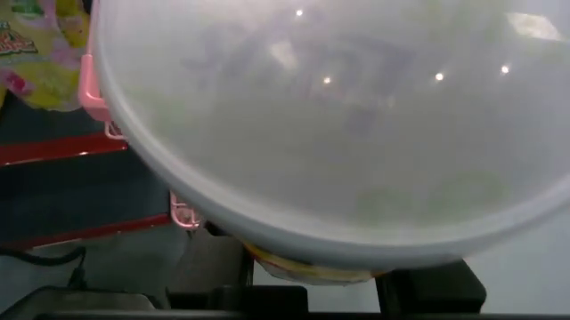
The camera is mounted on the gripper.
Range to the surface at [14, 148]? No need to be exact. Reply in plain English.
Answer:
Relative to the camera, the surface at [14, 148] sits at a depth of 0.52 metres.
which one is more distant the surface at [49, 15] or the surface at [73, 139]
Reply in plain English.
Answer:
For the surface at [49, 15] versus the surface at [73, 139], the deeper object is the surface at [73, 139].
Which has the larger distance to the camera, the surface at [62, 201] or the surface at [59, 148]? Reply in plain English.
Answer:
Measured from the camera, the farther of the surface at [62, 201] and the surface at [59, 148] is the surface at [62, 201].
Quick one: depth of the surface at [139, 244]? No need to be exact. Reply in plain English.
Answer:
The distance between the lens and the surface at [139, 244] is 0.95 metres.
depth from camera for the surface at [74, 96]
No need to be exact. Reply in plain English.
Answer:
In this image, the depth of the surface at [74, 96] is roughly 0.53 metres.
